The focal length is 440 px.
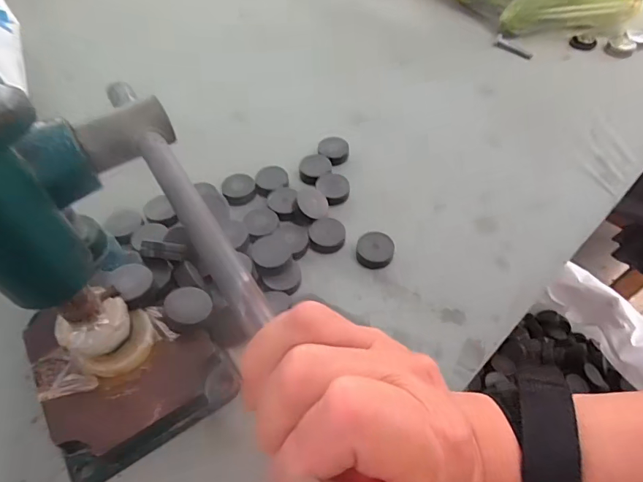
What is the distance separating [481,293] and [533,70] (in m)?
0.365

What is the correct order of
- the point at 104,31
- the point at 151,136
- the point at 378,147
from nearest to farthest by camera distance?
the point at 151,136 → the point at 378,147 → the point at 104,31

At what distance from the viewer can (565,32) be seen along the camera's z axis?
611 millimetres

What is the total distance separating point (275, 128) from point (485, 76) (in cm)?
27.7

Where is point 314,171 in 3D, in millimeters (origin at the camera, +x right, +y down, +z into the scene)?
(-7, -71, 448)

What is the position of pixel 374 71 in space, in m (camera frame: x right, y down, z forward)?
(0.070, -0.225, 0.578)

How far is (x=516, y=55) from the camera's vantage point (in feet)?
1.929

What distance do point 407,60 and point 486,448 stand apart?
52.6 centimetres

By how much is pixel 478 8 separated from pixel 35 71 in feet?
2.022

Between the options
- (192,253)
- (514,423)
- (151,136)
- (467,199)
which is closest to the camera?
(514,423)

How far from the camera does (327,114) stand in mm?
528

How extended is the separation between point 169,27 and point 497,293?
60.9 centimetres

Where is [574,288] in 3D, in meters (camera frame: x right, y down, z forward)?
(0.337, 0.063, 0.582)

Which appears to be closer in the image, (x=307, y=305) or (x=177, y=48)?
(x=307, y=305)

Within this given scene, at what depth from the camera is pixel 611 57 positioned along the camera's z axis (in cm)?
59.5

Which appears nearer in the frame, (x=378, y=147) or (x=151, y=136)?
(x=151, y=136)

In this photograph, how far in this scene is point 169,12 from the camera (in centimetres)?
69.5

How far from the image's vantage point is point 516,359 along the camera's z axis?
2.007ft

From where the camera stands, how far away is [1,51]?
51.7 cm

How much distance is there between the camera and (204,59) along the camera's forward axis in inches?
24.95

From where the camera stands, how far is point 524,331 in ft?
2.145

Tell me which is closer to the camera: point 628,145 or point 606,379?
point 628,145
